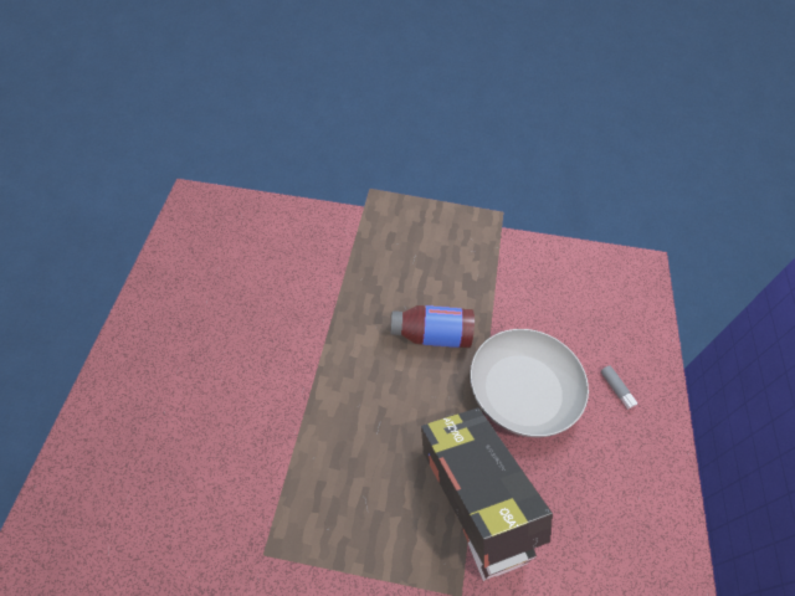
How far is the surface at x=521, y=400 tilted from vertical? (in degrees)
90

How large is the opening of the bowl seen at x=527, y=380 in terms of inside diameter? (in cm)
13.7

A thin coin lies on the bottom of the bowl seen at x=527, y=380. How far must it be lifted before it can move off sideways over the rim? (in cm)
2.8

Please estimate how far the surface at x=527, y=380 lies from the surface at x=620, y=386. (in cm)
11.4

